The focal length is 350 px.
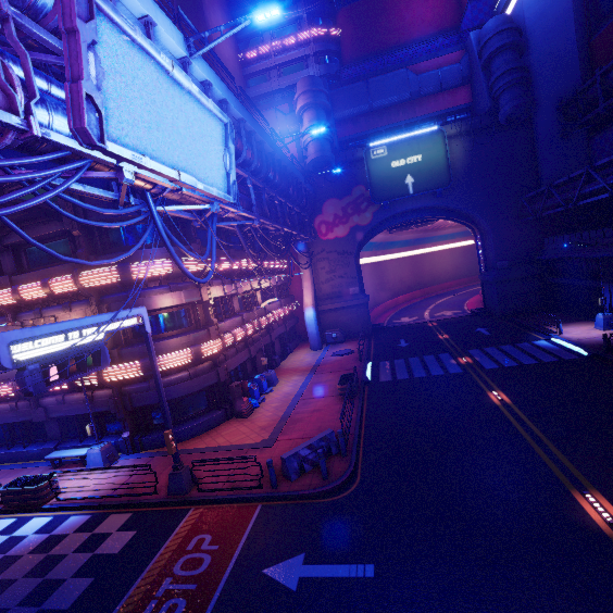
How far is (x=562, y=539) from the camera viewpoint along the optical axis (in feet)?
27.4

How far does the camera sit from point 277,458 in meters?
14.5

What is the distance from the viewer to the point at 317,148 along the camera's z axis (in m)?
31.5

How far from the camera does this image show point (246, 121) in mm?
16833

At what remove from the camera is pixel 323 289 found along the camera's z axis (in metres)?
37.0

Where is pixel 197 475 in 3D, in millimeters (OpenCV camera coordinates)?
(-4506, 7008, 14393)

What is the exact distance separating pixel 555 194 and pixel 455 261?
44764mm

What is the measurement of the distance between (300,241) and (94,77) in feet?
84.9

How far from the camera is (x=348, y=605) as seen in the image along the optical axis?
25.4ft

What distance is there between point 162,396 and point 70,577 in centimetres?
567

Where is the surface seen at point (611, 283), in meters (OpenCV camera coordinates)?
(20.16, -1.53, 22.83)

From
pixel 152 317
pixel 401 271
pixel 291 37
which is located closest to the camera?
pixel 152 317

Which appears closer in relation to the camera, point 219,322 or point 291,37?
point 219,322

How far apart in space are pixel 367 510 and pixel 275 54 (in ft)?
170

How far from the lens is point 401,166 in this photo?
110 feet

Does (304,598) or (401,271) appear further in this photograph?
(401,271)

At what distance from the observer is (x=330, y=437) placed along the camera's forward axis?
46.0 ft

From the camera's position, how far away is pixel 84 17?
266 inches

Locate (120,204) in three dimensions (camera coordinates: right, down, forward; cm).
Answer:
(-590, -322, 1111)

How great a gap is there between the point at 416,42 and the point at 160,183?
44616mm

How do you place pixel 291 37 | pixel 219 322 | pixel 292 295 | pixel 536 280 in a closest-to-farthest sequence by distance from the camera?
pixel 219 322, pixel 536 280, pixel 292 295, pixel 291 37

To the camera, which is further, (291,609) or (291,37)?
(291,37)

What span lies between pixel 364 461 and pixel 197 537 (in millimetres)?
6331
